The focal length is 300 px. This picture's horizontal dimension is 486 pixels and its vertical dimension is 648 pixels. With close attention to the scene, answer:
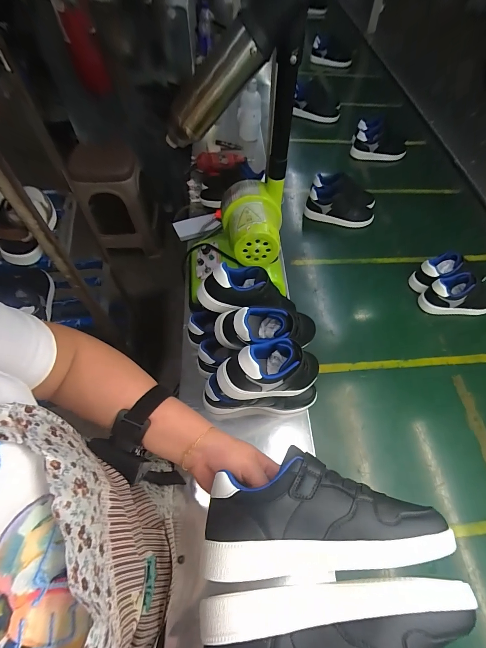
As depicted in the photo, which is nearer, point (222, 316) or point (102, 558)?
point (102, 558)

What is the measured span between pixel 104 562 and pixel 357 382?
23.05 inches

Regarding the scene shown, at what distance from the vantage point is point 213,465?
1.059 ft

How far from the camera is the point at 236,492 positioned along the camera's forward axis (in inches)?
10.51

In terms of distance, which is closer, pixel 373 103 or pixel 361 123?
pixel 361 123

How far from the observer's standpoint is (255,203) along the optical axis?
63.8cm

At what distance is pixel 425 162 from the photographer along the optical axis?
3.998 ft

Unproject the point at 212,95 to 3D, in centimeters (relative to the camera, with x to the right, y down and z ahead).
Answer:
(-4.4, -34.6, 50.3)

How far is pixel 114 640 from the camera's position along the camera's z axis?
0.582 ft

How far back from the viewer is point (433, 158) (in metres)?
1.222

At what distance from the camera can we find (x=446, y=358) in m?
0.708

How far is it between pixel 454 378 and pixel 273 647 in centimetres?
68.0

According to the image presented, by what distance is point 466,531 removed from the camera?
0.503 metres

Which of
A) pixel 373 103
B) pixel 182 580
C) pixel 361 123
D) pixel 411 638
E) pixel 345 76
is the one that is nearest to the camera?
pixel 411 638

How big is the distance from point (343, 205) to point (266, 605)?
38.41 inches

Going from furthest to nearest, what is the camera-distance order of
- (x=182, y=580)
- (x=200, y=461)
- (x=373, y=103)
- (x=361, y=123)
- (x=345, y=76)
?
1. (x=345, y=76)
2. (x=373, y=103)
3. (x=361, y=123)
4. (x=182, y=580)
5. (x=200, y=461)

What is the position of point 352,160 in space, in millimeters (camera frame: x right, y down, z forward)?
(428, -626, 1205)

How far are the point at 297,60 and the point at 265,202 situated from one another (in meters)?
0.223

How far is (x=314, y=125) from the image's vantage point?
1.395m

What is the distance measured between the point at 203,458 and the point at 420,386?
0.558 m

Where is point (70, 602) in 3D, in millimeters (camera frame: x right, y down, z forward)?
(-102, 166, 175)

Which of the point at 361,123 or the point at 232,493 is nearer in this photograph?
the point at 232,493

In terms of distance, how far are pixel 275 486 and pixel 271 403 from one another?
0.311m
